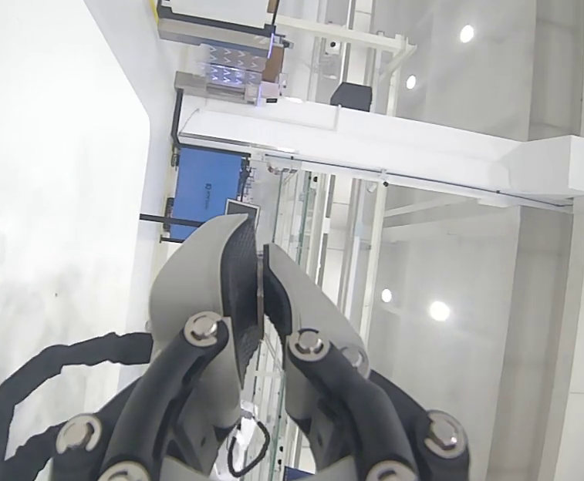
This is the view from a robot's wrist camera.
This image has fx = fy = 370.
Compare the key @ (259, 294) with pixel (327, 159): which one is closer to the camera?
the key @ (259, 294)
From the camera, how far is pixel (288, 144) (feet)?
14.4 ft
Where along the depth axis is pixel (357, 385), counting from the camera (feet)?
0.3 ft
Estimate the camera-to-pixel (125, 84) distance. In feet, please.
1.8 ft
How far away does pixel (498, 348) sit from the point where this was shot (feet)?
13.9 ft
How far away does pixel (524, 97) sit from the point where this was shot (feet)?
14.3 ft
